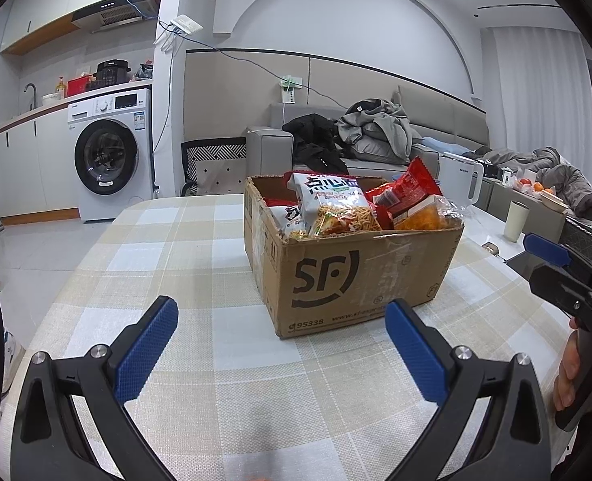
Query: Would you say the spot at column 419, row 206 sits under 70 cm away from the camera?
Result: yep
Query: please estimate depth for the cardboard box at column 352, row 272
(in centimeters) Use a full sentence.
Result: The distance between the camera and the cardboard box at column 352, row 272 comes out to 24.6 cm.
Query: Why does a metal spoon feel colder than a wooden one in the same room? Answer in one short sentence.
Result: Metal conducts heat away from your hand faster than wood does.
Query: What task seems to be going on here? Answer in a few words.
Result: Handling packaged snacks
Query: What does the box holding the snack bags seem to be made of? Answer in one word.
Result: Cardboard
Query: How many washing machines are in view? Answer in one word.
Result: One
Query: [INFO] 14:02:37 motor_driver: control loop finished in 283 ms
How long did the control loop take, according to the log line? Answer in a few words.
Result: 283 ms
